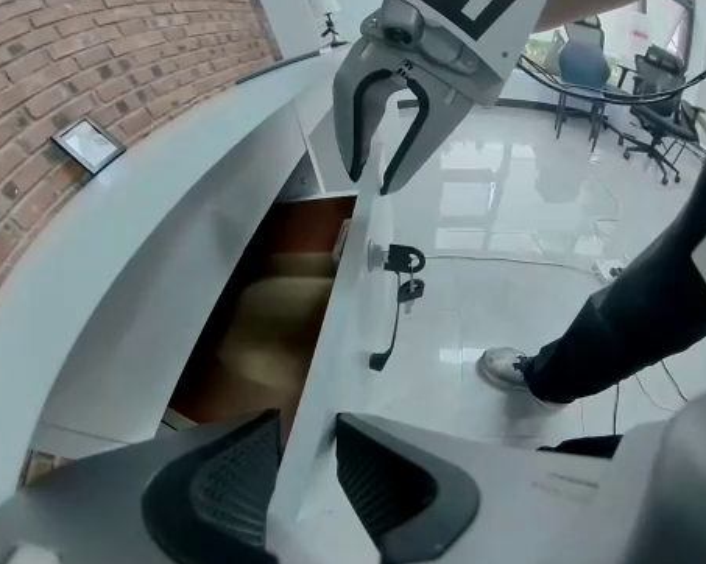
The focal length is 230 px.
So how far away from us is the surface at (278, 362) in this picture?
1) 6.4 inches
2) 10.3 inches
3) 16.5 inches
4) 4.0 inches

2

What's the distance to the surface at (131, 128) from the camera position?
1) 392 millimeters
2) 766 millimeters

1

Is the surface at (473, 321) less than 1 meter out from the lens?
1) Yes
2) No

1

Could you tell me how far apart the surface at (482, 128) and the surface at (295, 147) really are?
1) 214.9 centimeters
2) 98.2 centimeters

1

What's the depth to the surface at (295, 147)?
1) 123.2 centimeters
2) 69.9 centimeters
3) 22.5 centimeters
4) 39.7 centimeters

3

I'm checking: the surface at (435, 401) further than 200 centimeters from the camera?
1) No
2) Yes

1

